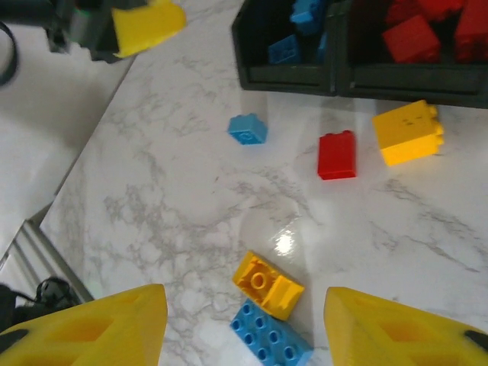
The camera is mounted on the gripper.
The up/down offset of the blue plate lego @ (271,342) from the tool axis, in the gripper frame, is thirteen centimetres down.
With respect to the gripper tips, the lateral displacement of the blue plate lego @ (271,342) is two centimetres right.
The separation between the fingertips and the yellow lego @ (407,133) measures nineteen centimetres.
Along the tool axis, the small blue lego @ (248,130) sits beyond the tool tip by twenty-four centimetres.
